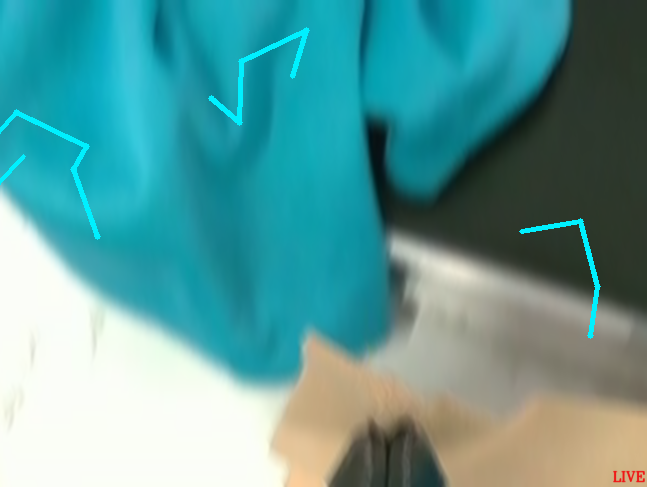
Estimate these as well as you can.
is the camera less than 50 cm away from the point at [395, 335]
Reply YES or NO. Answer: YES
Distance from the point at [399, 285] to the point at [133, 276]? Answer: 9 cm
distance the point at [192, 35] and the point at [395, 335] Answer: 12 cm
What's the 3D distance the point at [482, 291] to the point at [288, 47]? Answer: 9 cm
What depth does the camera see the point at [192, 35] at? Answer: 24 cm
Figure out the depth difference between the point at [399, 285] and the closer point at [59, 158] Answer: 4 cm
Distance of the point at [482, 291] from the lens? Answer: 27 cm
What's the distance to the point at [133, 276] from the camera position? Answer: 26 cm
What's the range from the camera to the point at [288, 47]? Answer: 25 cm
